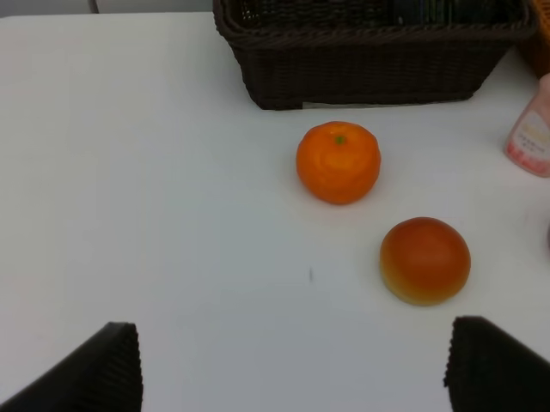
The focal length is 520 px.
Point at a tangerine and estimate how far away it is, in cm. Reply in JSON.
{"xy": [337, 162], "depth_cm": 41.1}
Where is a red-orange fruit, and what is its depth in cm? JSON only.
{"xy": [425, 260], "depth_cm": 35.5}
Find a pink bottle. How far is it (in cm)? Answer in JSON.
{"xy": [533, 132], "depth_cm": 42.9}
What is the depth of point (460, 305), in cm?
38.1
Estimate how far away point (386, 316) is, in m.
0.375
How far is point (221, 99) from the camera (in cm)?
51.0
